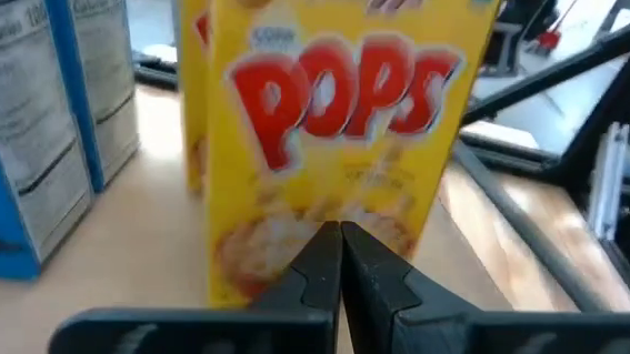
### Which is nearer to the camera, would you say: point column 265, row 192 or point column 601, row 68?
point column 265, row 192

### distance from camera to point column 525, row 351?
3.7 centimeters

### What's farther from the viewpoint: point column 192, row 260 or point column 279, row 119?
point column 192, row 260

### need distance point column 525, row 351 to the yellow box at column 330, row 97
7.5 centimeters

### Please verify whether the lens is less than 20 centimeters from the yellow box at column 330, row 97.
yes

### the depth at point column 313, row 280?
6.9 centimeters

